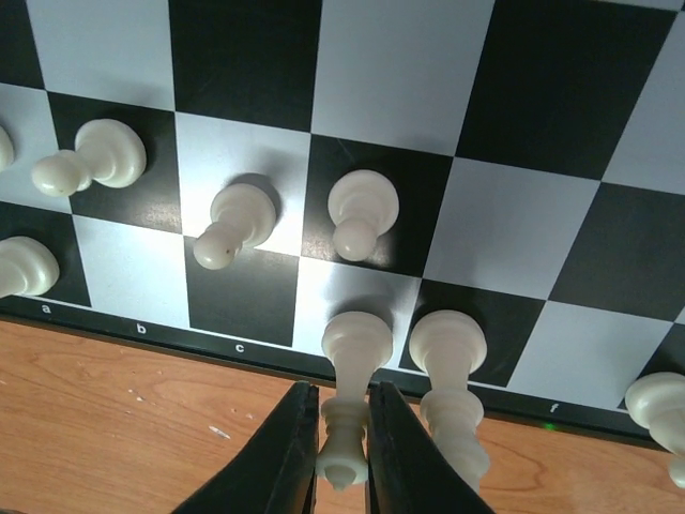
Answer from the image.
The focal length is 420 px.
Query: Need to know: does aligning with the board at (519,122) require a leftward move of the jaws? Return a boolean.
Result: false
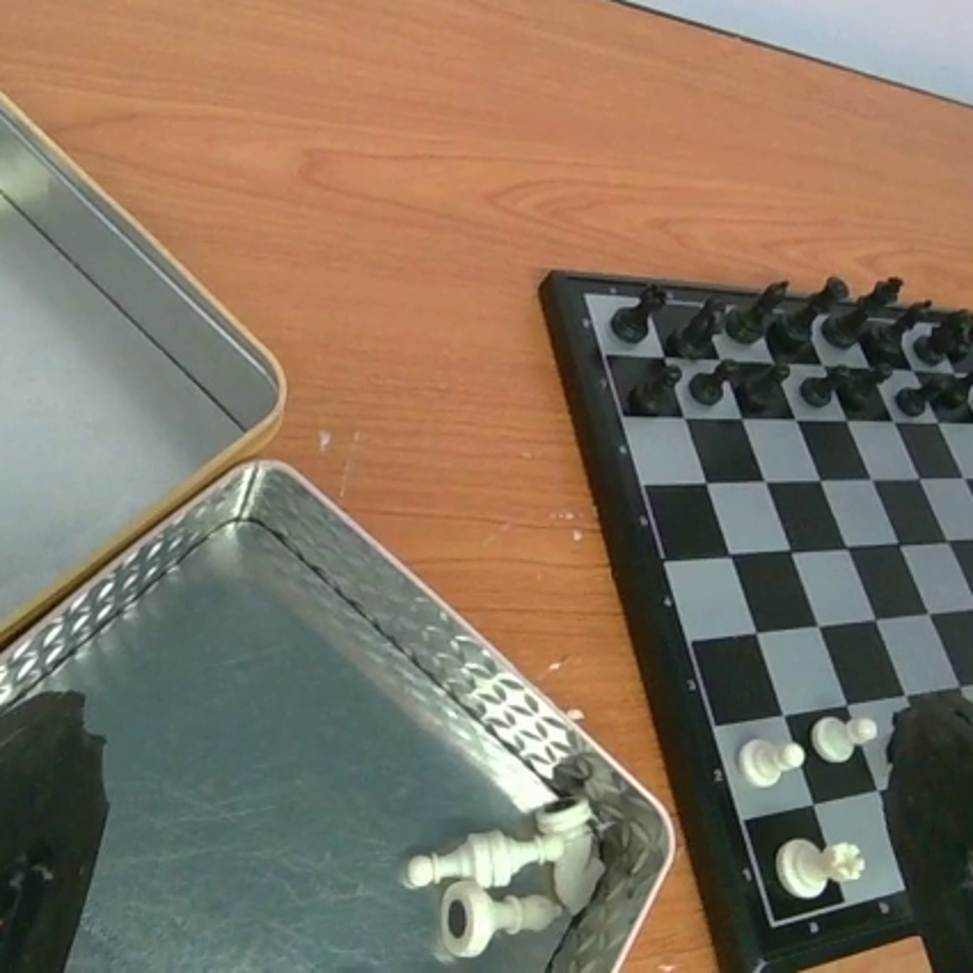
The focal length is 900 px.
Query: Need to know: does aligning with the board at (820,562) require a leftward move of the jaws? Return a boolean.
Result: false
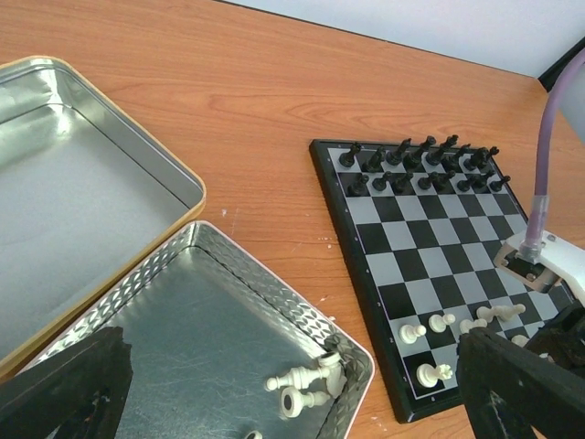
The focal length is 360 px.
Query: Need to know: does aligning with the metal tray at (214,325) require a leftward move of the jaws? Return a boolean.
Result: true
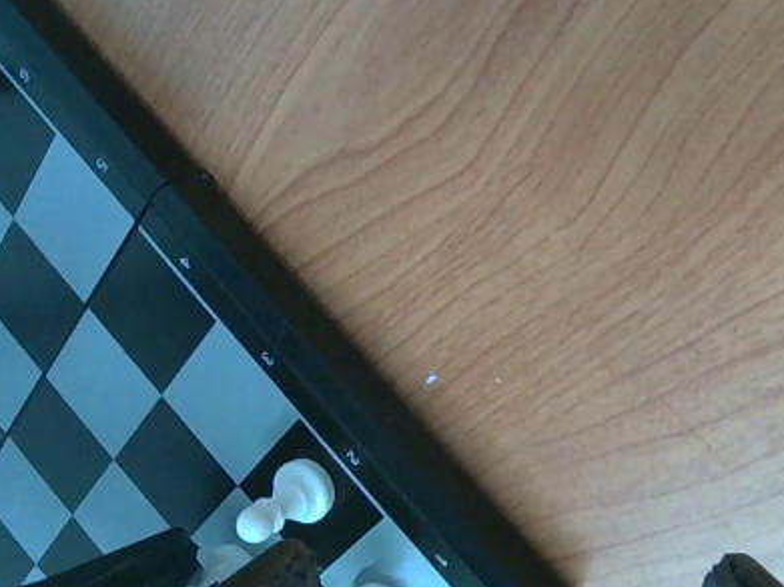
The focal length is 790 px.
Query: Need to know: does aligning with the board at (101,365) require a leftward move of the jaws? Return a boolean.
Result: true
